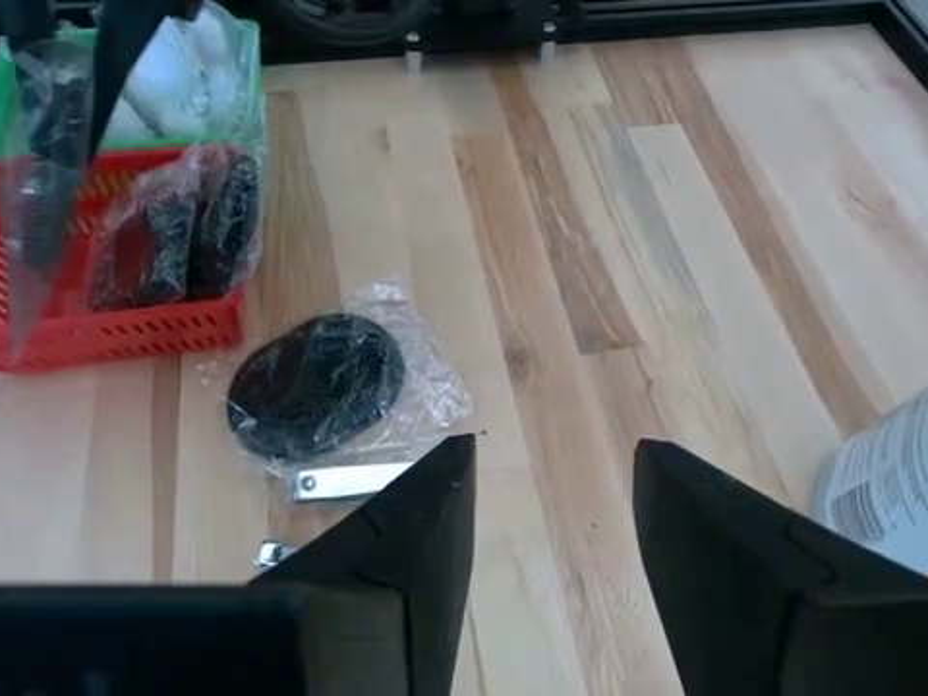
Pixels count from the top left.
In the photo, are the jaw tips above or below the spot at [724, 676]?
above

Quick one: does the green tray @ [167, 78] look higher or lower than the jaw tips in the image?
higher

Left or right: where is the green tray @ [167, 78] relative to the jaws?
left

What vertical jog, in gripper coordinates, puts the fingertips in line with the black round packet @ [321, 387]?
3.2 in down

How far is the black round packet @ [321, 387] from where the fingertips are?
9.9 in

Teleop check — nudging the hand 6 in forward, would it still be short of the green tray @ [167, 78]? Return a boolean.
true

